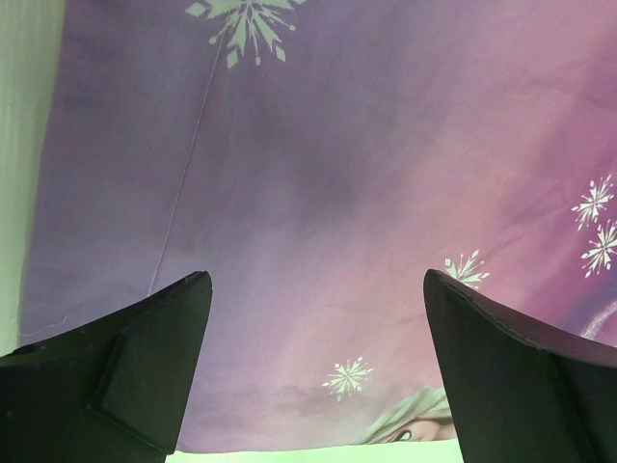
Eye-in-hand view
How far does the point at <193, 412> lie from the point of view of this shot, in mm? about 225 mm
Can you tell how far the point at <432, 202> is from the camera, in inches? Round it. about 8 in
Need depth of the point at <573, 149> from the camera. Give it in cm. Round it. about 21 cm
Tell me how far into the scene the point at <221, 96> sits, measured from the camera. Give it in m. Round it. about 0.15 m
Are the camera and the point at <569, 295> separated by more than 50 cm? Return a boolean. false
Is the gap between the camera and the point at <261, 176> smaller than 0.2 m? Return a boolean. true
